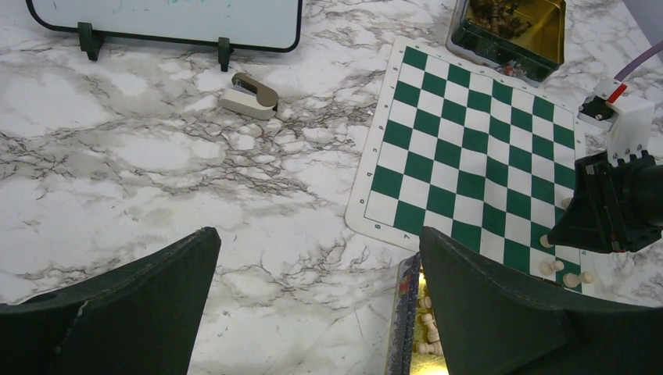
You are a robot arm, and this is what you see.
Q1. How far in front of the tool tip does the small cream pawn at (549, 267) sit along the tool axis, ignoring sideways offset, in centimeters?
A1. around 11.5 centimeters

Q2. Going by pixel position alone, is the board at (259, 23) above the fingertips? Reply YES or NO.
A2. YES

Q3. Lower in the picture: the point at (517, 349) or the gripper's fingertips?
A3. the point at (517, 349)

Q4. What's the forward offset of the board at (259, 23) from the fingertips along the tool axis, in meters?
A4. around 0.346 meters

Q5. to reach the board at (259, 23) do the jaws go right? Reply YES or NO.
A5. NO

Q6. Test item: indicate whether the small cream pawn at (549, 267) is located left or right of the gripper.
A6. right

